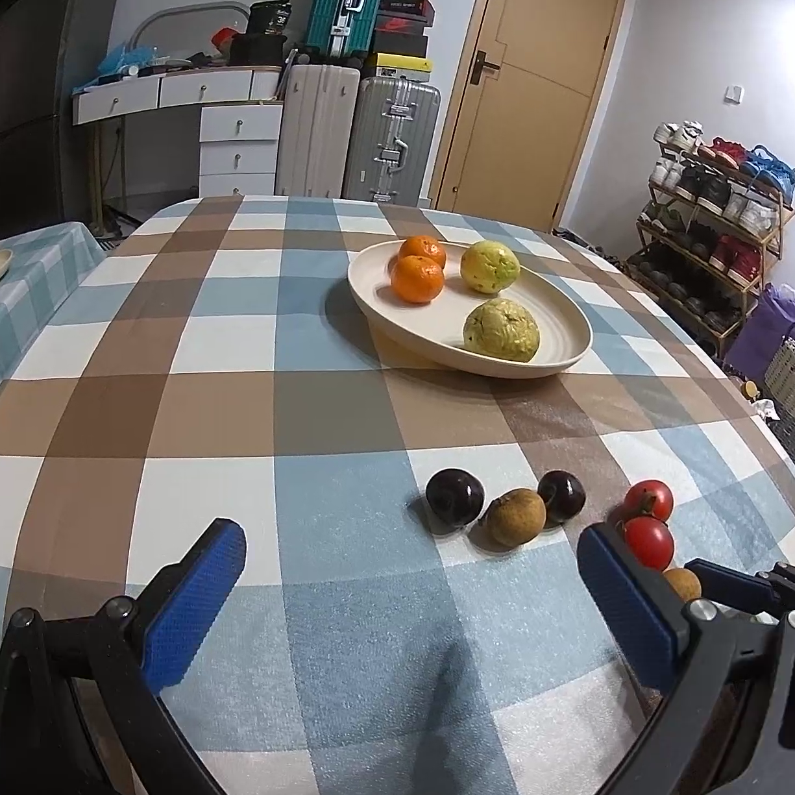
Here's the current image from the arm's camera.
To centre the shoe rack @ (672, 150) in the next shot, should the wrist yaw right or left?

right

If the frame stays fixed, which way must the picture move to put the shoe rack @ (672, 150) in the centre, left or right?

left

